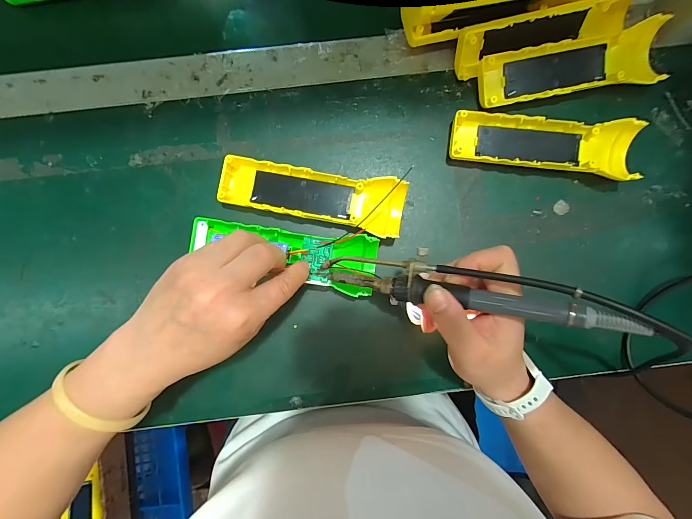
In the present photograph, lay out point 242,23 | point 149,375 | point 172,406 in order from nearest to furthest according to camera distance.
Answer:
1. point 149,375
2. point 172,406
3. point 242,23

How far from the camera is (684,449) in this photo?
52.2cm

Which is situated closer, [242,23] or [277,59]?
[277,59]

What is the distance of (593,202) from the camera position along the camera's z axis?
0.304 m

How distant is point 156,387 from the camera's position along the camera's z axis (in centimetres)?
21.4

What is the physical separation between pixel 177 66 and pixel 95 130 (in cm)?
9.7

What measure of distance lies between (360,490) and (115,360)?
17.7cm

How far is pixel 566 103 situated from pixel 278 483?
15.62 inches

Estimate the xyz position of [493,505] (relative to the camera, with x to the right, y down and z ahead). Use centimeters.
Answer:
(9.3, 15.5, 20.3)

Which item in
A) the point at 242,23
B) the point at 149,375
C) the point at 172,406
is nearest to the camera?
the point at 149,375

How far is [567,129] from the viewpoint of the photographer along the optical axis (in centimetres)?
29.3

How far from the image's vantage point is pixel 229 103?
0.313 meters

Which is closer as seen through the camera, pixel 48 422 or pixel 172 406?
pixel 48 422

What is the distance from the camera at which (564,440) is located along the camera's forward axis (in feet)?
0.861

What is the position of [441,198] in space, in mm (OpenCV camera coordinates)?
(91, -57, 306)

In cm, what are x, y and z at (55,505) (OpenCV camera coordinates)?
(-19.7, 16.7, 22.6)

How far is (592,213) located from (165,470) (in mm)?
631

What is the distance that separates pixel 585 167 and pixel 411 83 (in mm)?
175

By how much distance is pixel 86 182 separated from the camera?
1.012 ft

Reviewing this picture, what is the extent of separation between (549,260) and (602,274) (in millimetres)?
50

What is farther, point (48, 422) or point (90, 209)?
point (90, 209)

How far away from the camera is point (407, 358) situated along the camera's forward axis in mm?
301

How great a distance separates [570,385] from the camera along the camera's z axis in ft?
2.461
